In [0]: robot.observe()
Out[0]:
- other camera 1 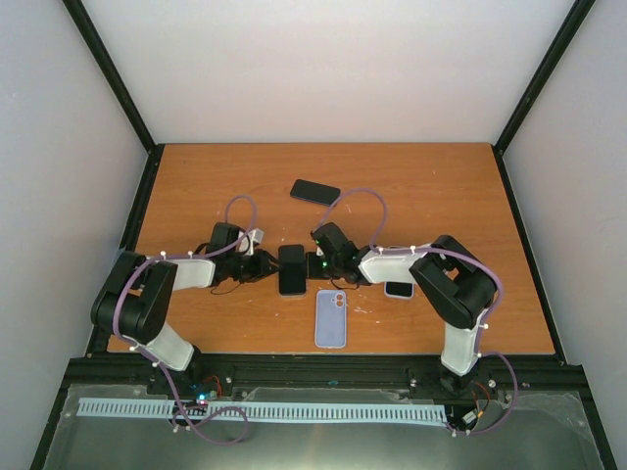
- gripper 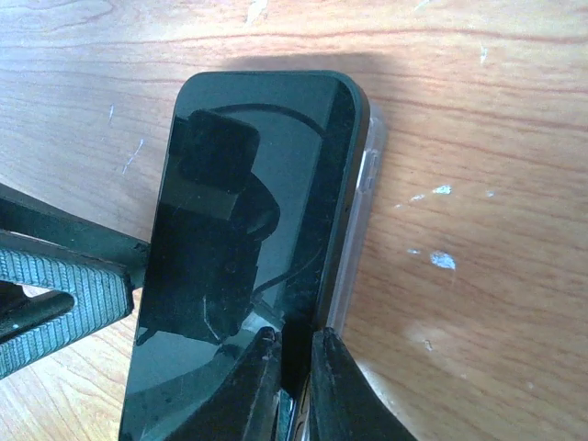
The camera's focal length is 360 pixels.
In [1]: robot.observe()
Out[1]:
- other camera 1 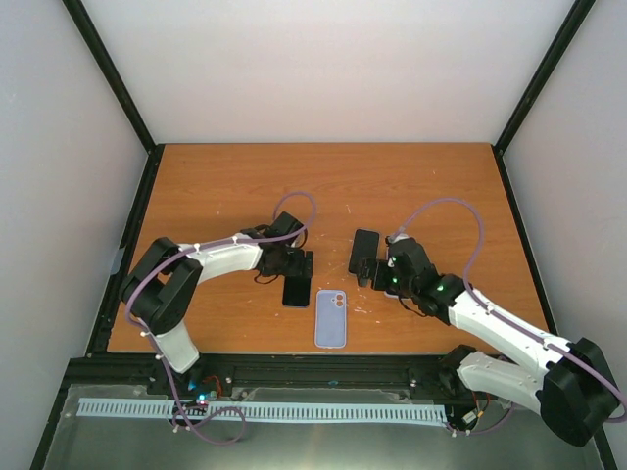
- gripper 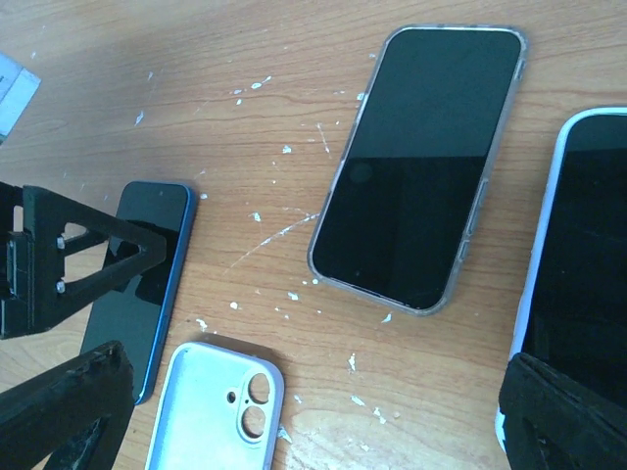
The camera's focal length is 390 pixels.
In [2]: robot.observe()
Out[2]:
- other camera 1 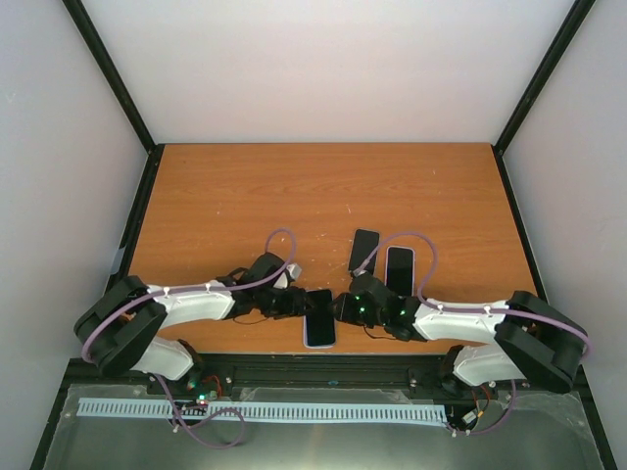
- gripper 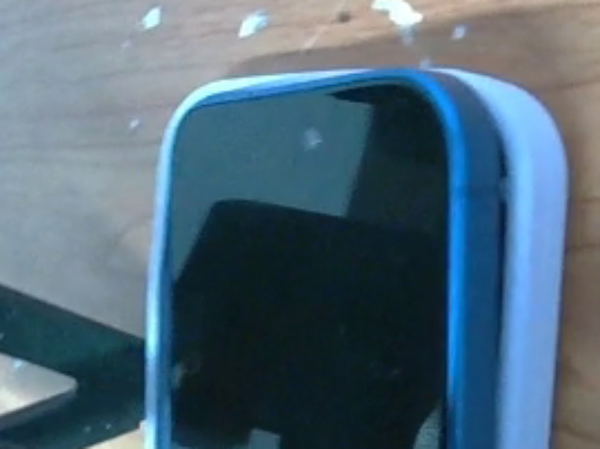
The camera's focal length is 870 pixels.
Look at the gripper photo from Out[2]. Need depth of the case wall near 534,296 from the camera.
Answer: 105 millimeters.
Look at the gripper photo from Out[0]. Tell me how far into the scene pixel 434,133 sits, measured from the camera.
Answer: 95 millimeters.
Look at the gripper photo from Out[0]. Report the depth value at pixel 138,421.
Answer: 127 millimeters.
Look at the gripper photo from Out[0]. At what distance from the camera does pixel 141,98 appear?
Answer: 165 millimeters.
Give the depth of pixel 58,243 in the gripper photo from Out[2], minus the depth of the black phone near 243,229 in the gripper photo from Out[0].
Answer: 98 millimeters.
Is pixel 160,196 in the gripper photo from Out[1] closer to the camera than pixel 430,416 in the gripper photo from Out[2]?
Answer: Nope.
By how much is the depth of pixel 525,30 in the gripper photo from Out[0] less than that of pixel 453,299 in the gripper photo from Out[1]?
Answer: 96 millimeters.
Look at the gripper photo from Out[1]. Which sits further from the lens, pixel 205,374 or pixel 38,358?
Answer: Pixel 38,358.
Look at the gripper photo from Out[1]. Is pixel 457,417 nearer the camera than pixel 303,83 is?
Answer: Yep.
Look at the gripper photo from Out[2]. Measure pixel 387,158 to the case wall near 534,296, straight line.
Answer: 25 millimeters.
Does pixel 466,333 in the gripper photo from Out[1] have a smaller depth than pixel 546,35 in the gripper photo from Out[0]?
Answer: Nope.
